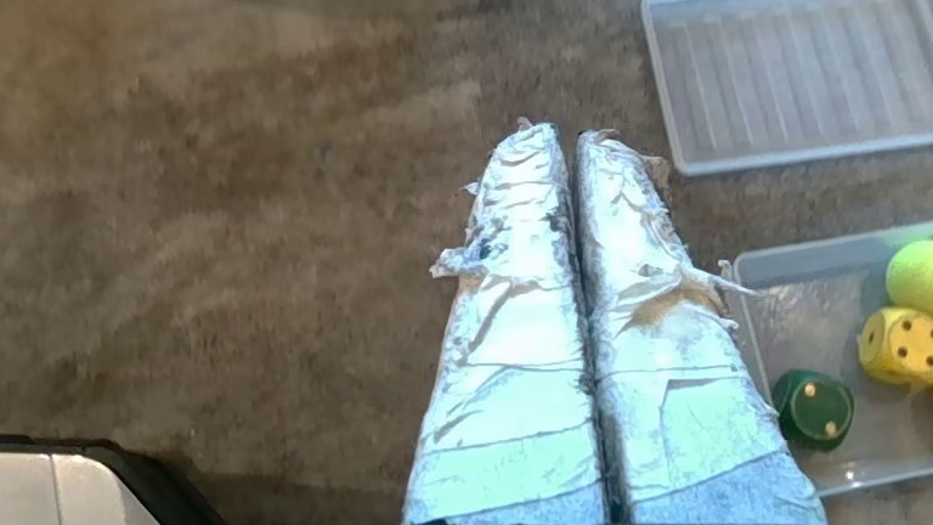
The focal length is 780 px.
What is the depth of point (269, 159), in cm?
71.8
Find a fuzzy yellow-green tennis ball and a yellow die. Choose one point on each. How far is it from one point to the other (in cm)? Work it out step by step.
Fuzzy yellow-green tennis ball: at (931, 274), depth ≈ 61.0 cm
Yellow die: at (904, 340), depth ≈ 60.1 cm
Offset across the image ≈ 5.7 cm
Depth offset = 61.0 - 60.1 = 0.9 cm
Distance = sqrt(offset across the image^2 + depth offset^2) = sqrt(5.7^2 + 0.9^2) = 5.8 cm
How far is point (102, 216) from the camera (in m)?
0.70
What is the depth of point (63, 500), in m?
0.39
